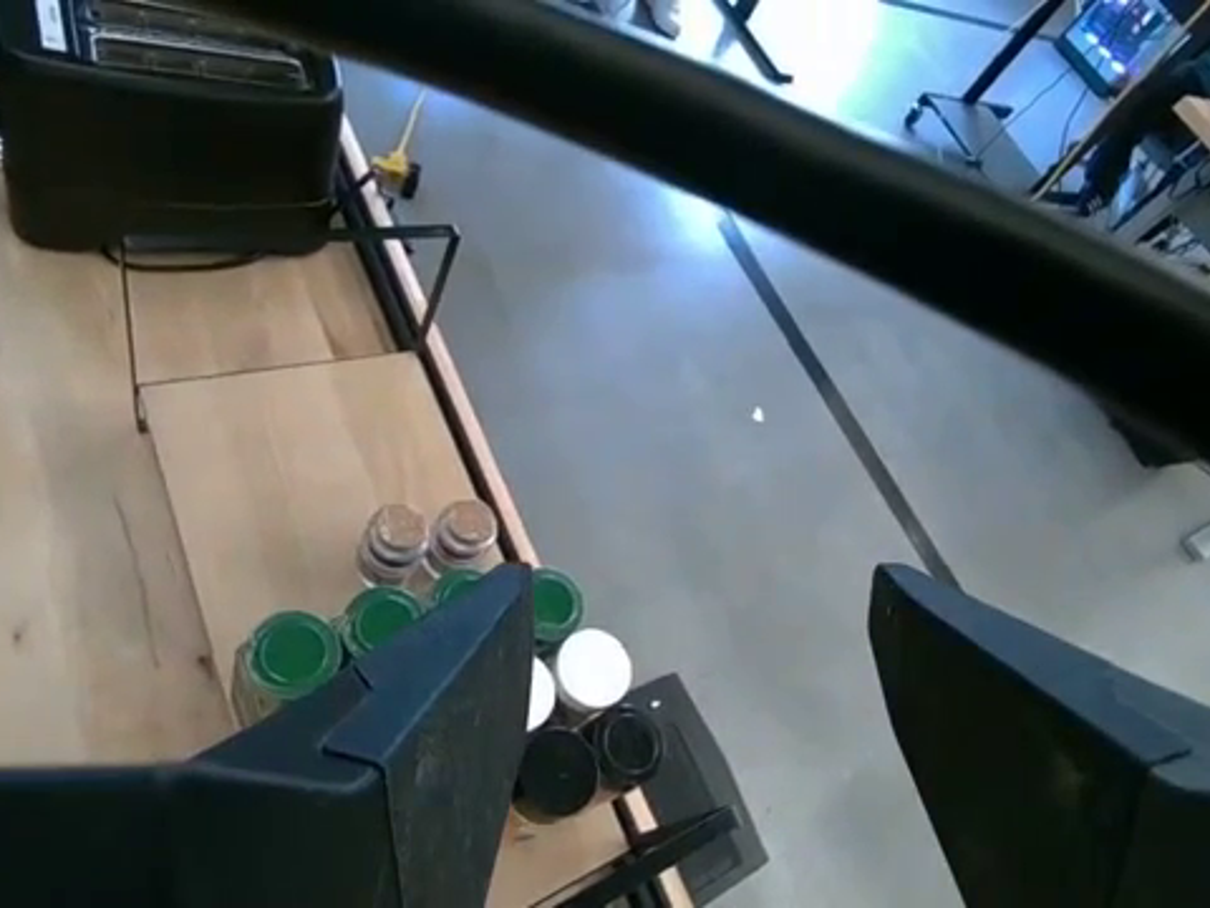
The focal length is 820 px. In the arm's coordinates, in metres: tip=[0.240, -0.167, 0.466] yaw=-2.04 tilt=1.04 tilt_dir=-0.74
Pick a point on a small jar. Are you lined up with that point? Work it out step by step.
Small jar: pixel (394, 543)
Going straight down, the gripper lands: below the picture
Gap right in the picture ≈ 0.001 m
Gap up in the picture ≈ 0.201 m
Picture right, in the arm's axes = (cos(yaw), sin(yaw)) = (cos(-2.04), sin(-2.04)) = (-0.452, -0.892)
Picture up, in the arm's axes = (-sin(yaw), cos(yaw)) = (0.892, -0.452)
Move = gap right × picture right + gap up × picture up = 0.001 × (-0.452, -0.892) + 0.201 × (0.892, -0.452) = (0.179, -0.092) m
New position = tip + move = (0.240, -0.167) + (0.179, -0.092) = (0.419, -0.259) m
Distance to move = √(0.179² + (-0.092)²) = 0.201 m
Lined up (within 0.02 m)? 0.201 ≥ 0.02, so no
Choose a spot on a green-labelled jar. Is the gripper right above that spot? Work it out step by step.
Green-labelled jar: pixel (555, 593)
Going straight down, the gripper lands: below the picture
Gap right in the picture ≈ 0.091 m
Gap up in the picture ≈ 0.164 m
Picture right, in the arm's axes = (cos(yaw), sin(yaw)) = (cos(-2.04), sin(-2.04)) = (-0.452, -0.892)
Picture up, in the arm's axes = (-sin(yaw), cos(yaw)) = (0.892, -0.452)
Move = gap right × picture right + gap up × picture up = 0.091 × (-0.452, -0.892) + 0.164 × (0.892, -0.452) = (0.105, -0.155) m
New position = tip + move = (0.240, -0.167) + (0.105, -0.155) = (0.345, -0.322) m
Distance to move = √(0.105² + (-0.155)²) = 0.187 m
Lined up (within 0.02 m)? 0.187 ≥ 0.02, so no
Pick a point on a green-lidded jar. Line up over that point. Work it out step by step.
Green-lidded jar: pixel (381, 609)
Going straight down, the gripper lands: below the picture
Gap right in the picture ≈ -0.005 m
Gap up in the picture ≈ 0.134 m
Picture right, in the arm's axes = (cos(yaw), sin(yaw)) = (cos(-2.04), sin(-2.04)) = (-0.452, -0.892)
Picture up, in the arm's axes = (-sin(yaw), cos(yaw)) = (0.892, -0.452)
Move = gap right × picture right + gap up × picture up = -0.005 × (-0.452, -0.892) + 0.134 × (0.892, -0.452) = (0.122, -0.056) m
New position = tip + move = (0.240, -0.167) + (0.122, -0.056) = (0.362, -0.223) m
Distance to move = √(0.122² + (-0.056)²) = 0.134 m
Lined up before moving (within 0.02 m)? 0.134 ≥ 0.02, so no
